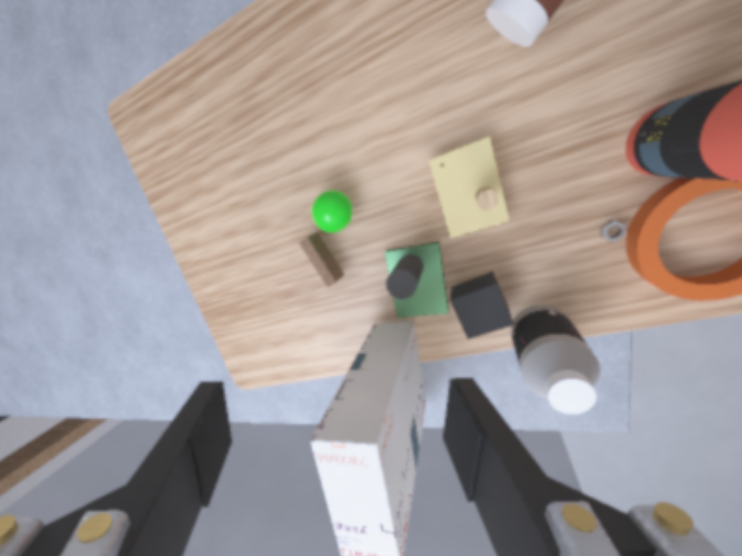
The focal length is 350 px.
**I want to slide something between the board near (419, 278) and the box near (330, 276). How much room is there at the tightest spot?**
about 54 mm

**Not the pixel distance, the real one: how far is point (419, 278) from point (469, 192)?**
about 90 mm

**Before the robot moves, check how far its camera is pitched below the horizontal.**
about 69°

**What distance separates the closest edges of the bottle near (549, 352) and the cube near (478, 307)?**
about 10 mm

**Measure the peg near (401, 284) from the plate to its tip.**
about 62 mm

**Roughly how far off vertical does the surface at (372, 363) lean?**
about 0°

